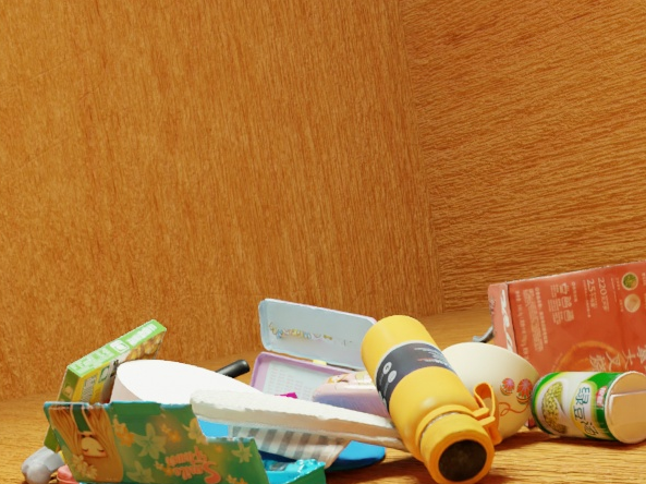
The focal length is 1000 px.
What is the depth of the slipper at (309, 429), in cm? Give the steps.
Edge pixels: (190, 406), (406, 449)
True size across the line of sight ≈ 21.8 cm
Size in pixels = √((406 − 190)² + (449 − 406)²) = 220 px
Distance from the camera = focal length × true size / size in pixels = 1000 × 21.8 / 220 = 99.1 cm
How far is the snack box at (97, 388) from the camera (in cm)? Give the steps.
Edge pixels: (44, 443), (164, 326)
True size across the line of sight ≈ 21.0 cm
Size in pixels = √((164 − 44)² + (443 − 326)²) = 168 px
Distance from the camera = focal length × true size / size in pixels = 1000 × 21.0 / 168 = 125.0 cm
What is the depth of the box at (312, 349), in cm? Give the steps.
Edge pixels: (260, 302), (375, 322)
True size across the line of sight ≈ 15.2 cm
Size in pixels = √((375 − 260)² + (322 − 302)²) = 117 px
Distance from the camera = focal length × true size / size in pixels = 1000 × 15.2 / 117 = 129.9 cm
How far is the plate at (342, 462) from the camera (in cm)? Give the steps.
Edge pixels: (202, 431), (385, 456)
True size across the line of sight ≈ 19.8 cm
Size in pixels = √((385 − 202)² + (456 − 431)²) = 185 px
Distance from the camera = focal length × true size / size in pixels = 1000 × 19.8 / 185 = 107.0 cm
